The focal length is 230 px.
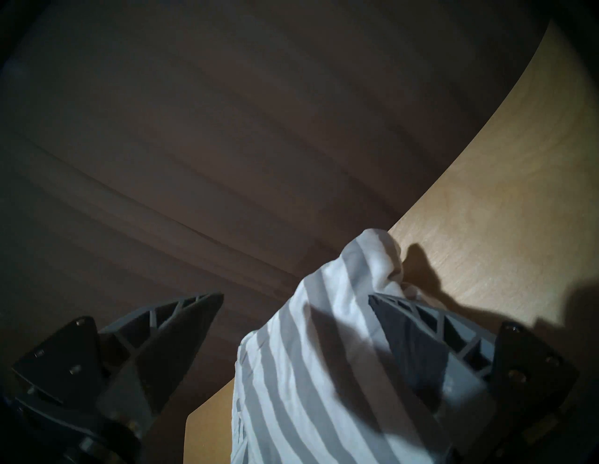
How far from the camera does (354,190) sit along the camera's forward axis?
78.4cm

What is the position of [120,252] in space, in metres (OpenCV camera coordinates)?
(-0.668, 0.084, 0.794)

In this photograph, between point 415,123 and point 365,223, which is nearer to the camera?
point 415,123

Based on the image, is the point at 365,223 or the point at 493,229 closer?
the point at 493,229

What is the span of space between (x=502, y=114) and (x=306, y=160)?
574 millimetres

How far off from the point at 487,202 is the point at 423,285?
7.6cm

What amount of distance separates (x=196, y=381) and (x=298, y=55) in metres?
1.854

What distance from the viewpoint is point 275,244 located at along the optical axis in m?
0.869

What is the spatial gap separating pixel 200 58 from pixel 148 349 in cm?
68.0

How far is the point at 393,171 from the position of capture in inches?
29.95

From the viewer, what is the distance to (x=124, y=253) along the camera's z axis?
2.626 feet

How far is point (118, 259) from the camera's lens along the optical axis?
808 mm

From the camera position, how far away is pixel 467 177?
16.8cm

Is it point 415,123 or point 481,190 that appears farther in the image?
point 415,123

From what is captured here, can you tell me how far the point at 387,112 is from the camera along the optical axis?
64.6 centimetres

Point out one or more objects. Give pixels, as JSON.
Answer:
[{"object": "shirt", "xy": [307, 371]}]

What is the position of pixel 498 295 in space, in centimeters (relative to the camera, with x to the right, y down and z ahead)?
(12.1, 3.9, 11.6)

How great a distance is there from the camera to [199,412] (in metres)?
0.405
